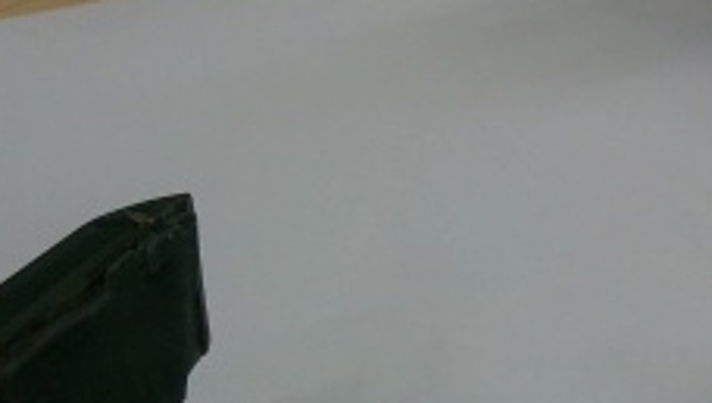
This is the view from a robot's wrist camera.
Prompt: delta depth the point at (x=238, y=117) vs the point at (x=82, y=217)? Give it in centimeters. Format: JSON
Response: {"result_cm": 4.2}

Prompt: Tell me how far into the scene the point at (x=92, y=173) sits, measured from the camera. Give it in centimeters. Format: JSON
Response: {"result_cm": 27.8}

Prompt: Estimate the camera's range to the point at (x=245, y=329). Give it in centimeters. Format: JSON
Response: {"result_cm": 21.1}

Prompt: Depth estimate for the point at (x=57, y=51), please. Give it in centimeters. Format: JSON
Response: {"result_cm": 35.8}

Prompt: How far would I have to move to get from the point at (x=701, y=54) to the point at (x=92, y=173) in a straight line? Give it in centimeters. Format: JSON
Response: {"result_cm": 27.7}

